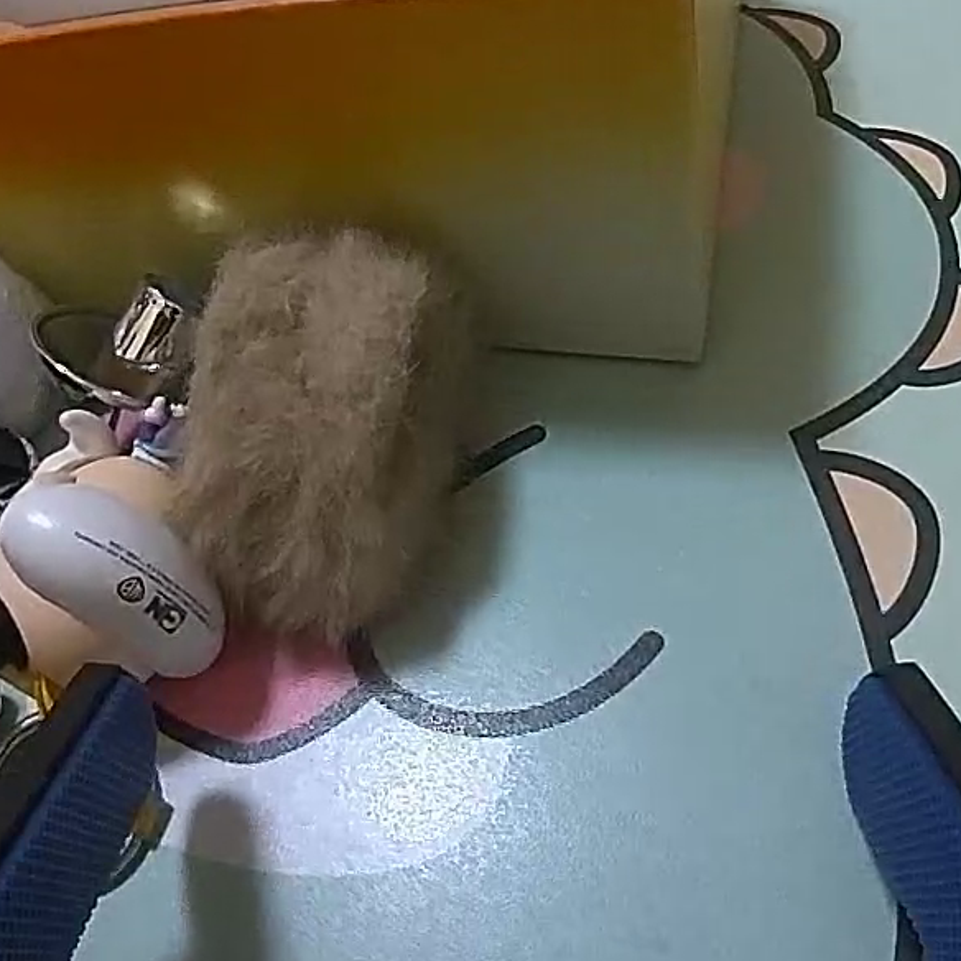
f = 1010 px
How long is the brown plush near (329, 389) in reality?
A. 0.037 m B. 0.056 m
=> B
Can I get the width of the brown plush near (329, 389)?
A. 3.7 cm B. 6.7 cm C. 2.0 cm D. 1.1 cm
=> A
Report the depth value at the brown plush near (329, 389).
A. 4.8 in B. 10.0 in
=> A
